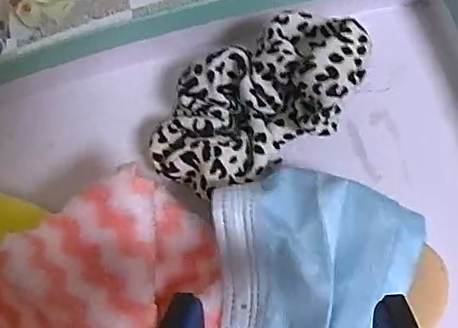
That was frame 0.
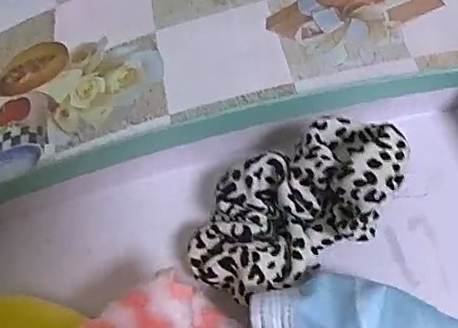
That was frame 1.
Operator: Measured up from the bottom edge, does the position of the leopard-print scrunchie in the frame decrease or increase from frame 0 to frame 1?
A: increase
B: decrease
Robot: B: decrease
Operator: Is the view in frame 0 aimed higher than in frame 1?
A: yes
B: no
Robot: B: no
